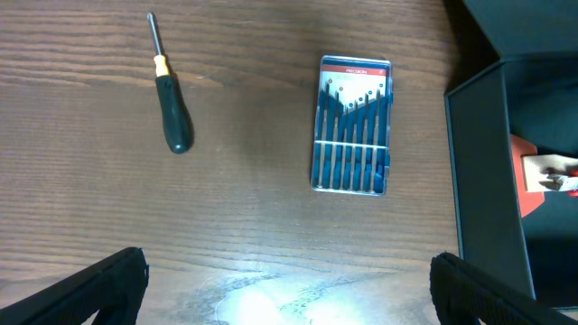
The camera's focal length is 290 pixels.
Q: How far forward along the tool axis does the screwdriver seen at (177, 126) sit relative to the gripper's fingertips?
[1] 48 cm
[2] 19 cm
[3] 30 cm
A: 2
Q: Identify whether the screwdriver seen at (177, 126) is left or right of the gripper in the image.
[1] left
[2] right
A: 1
